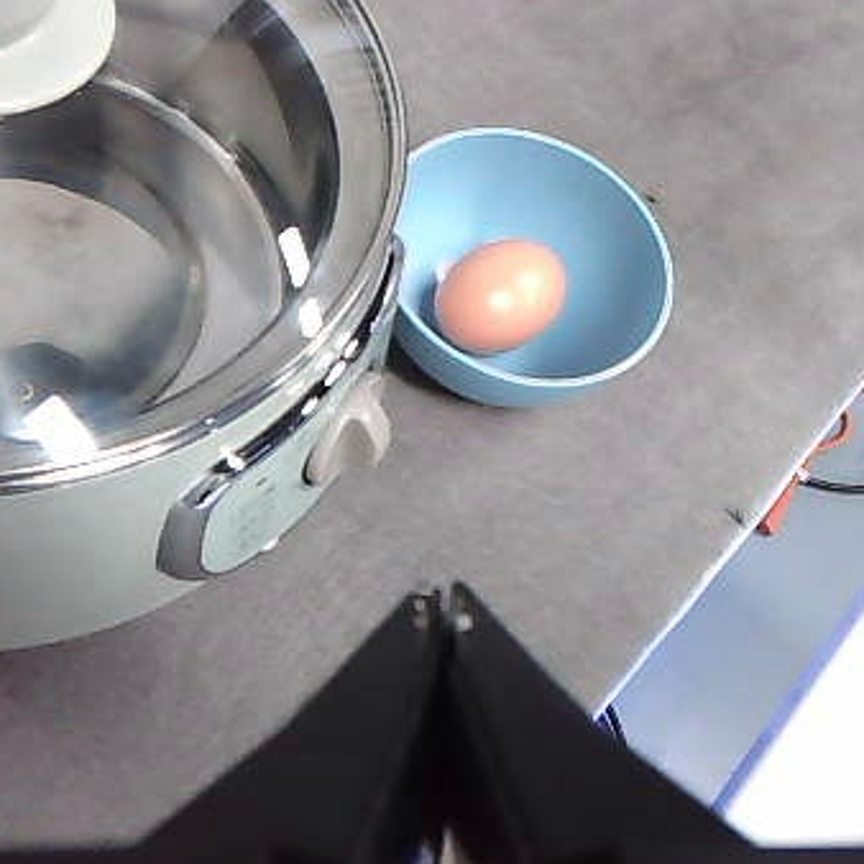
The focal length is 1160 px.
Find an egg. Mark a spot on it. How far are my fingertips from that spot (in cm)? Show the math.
Where the fingertips would meet: at (440, 622), depth ~ 13.3 cm
Egg: at (499, 297), depth ~ 44.1 cm
Forward = object depth - fingertip depth = 44.1 - 13.3 = 30.8 cm
Right of the fingertips ~ 2.2 cm
Down from the fingertips ~ -6.1 cm
Total distance = sqrt(forward**2 + right**2 + down**2) = sqrt(30.8**2 + 2.2**2 + (-6.1)**2) = 31.5 cm
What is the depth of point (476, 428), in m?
0.46
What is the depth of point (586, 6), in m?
0.59
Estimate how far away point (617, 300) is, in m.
0.46
